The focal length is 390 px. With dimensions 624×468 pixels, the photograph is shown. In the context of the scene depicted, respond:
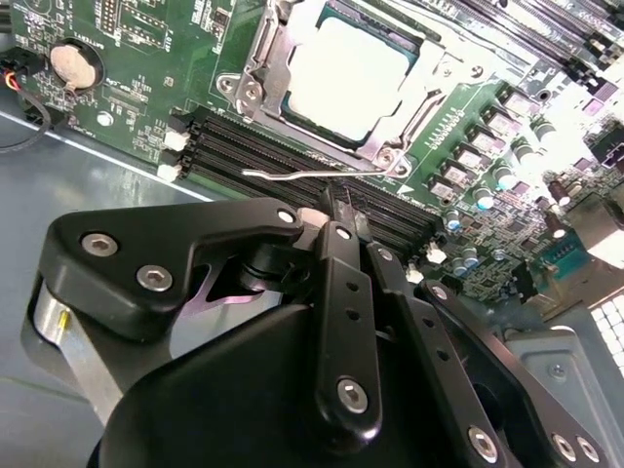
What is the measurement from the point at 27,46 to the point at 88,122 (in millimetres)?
40

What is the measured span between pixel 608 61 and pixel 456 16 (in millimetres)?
58

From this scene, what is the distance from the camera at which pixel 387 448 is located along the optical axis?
6.4cm

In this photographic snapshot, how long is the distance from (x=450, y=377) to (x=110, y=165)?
0.637 feet

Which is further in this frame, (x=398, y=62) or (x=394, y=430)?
(x=398, y=62)

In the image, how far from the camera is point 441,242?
0.21 metres

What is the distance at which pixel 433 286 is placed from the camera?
0.398 feet

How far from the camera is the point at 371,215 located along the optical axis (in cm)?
21.6

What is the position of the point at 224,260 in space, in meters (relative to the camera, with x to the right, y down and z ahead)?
(-0.022, 0.007, 0.099)

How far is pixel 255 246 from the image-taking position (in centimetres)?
10.4

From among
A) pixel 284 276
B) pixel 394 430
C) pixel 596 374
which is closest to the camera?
pixel 394 430

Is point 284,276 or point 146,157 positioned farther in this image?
point 146,157

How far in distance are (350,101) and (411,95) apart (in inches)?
1.03

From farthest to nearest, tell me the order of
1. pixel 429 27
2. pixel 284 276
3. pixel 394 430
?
pixel 429 27
pixel 284 276
pixel 394 430

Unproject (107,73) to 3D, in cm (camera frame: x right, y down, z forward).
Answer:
(-9.5, -7.5, 18.0)

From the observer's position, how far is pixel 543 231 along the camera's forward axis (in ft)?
0.70

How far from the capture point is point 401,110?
170 mm

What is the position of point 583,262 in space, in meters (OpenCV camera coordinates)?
(0.149, 0.017, 0.208)

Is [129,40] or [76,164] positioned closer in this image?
[129,40]

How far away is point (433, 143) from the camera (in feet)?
0.61

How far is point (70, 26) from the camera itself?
0.17 metres

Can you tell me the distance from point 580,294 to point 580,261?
18 mm

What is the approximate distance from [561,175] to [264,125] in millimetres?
147
